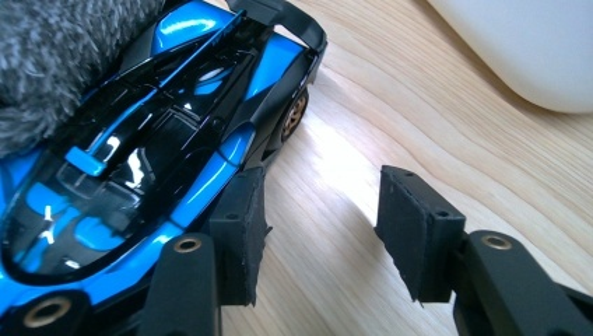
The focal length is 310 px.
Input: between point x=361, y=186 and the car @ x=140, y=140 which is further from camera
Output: Point x=361, y=186.
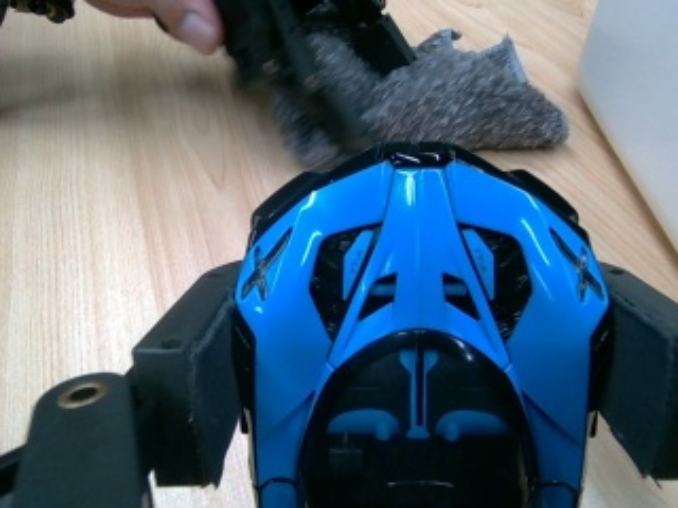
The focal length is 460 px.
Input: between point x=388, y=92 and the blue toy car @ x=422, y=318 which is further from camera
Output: Point x=388, y=92.
